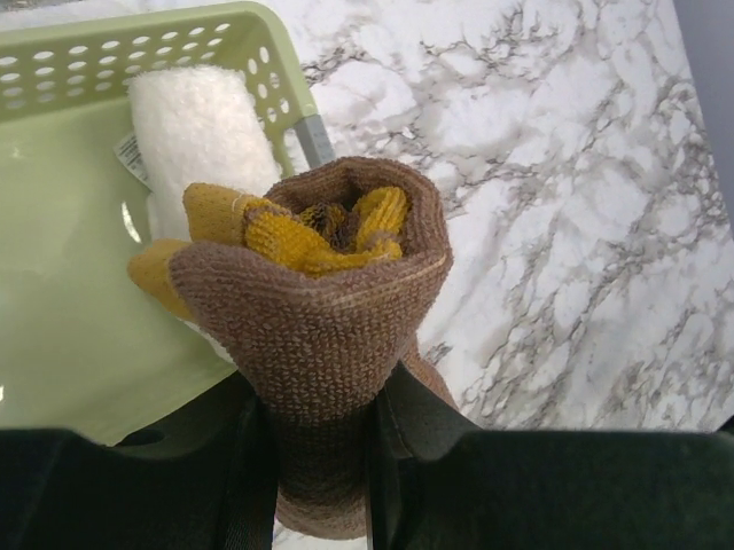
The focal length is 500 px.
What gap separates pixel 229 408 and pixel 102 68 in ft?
0.775

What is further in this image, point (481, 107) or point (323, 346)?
point (481, 107)

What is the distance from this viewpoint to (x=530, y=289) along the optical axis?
1.618 feet

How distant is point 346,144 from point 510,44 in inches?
8.98

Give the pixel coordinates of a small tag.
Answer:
(131,158)

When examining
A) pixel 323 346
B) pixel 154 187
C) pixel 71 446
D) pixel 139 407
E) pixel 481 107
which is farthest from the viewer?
pixel 481 107

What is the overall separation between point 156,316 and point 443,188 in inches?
10.17

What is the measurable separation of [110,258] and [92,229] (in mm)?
19

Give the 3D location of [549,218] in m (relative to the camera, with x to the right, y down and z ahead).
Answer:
(0.186, -0.058, 0.514)

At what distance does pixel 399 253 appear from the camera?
98 mm

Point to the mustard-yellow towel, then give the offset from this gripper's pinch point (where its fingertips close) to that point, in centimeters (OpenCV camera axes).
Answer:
(318, 298), offset (0.5, -1.7, -6.9)

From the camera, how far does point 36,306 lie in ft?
0.877

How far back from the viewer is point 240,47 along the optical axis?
28.5cm

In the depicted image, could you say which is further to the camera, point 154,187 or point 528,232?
point 528,232

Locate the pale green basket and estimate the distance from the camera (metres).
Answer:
(88,47), 0.226 metres

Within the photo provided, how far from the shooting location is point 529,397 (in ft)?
1.593

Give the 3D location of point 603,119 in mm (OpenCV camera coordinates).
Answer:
(268, -176, 573)

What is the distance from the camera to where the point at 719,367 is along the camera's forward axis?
2.307 ft

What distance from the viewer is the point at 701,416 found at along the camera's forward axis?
669 millimetres

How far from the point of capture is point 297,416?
9.5 centimetres

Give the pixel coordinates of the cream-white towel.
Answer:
(196,127)
